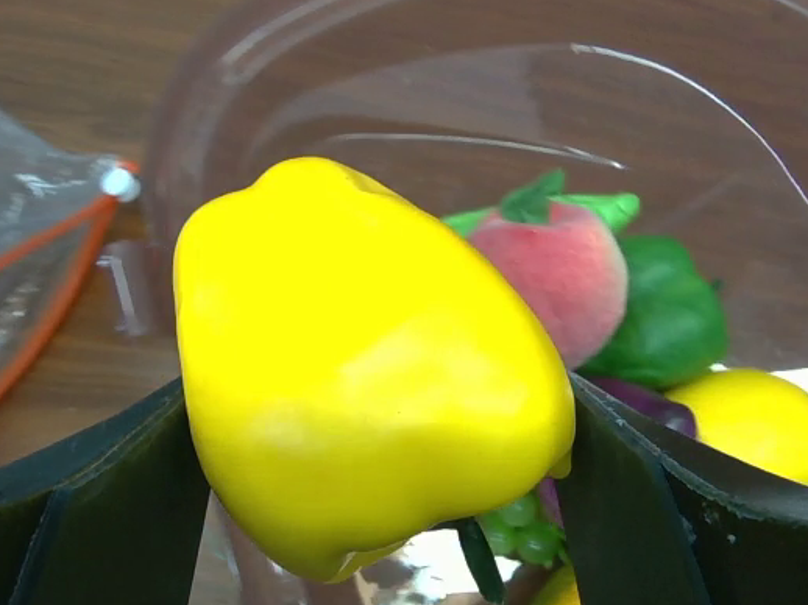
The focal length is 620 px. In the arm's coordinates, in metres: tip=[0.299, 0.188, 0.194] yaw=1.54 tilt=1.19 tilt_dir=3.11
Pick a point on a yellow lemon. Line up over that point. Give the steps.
Yellow lemon: at (754, 415)
Spot straight below the gripper: (384, 381)
Error right in the picture ≈ 0.155 m
Error up in the picture ≈ 0.007 m (measured in the arm's xy plane; from this camera angle, the point appears below the landing spot)
Picture right, in the arm's axes = (cos(yaw), sin(yaw)) = (cos(1.54), sin(1.54)) = (0.031, 1.000)
Picture up, in the arm's axes = (-sin(yaw), cos(yaw)) = (-1.000, 0.031)
Move = error right * picture right + error up * picture up = 0.155 * (0.031, 1.000) + 0.007 * (-1.000, 0.031) = (-0.002, 0.155) m
Target = tip + move = (0.299, 0.188) + (-0.002, 0.155) = (0.297, 0.343) m
Distance to move = sqrt((-0.002)^2 + 0.155^2) = 0.155 m
Lined up to begin with (within 0.02 m)? 0.155 >= 0.02, so no
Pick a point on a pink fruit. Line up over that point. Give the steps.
Pink fruit: at (567, 267)
Spot straight below the gripper: (384, 381)
Error right in the picture ≈ 0.066 m
Error up in the picture ≈ 0.055 m
Picture right, in the arm's axes = (cos(yaw), sin(yaw)) = (cos(1.54), sin(1.54)) = (0.031, 1.000)
Picture up, in the arm's axes = (-sin(yaw), cos(yaw)) = (-1.000, 0.031)
Move = error right * picture right + error up * picture up = 0.066 * (0.031, 1.000) + 0.055 * (-1.000, 0.031) = (-0.053, 0.068) m
Target = tip + move = (0.299, 0.188) + (-0.053, 0.068) = (0.246, 0.256) m
Distance to move = sqrt((-0.053)^2 + 0.068^2) = 0.086 m
Lined up to begin with (within 0.02 m)? 0.086 >= 0.02, so no
